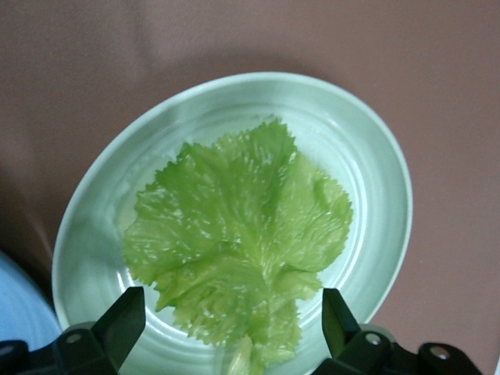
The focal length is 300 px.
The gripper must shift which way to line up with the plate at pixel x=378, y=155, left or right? Right
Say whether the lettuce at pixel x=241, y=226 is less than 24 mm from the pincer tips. No
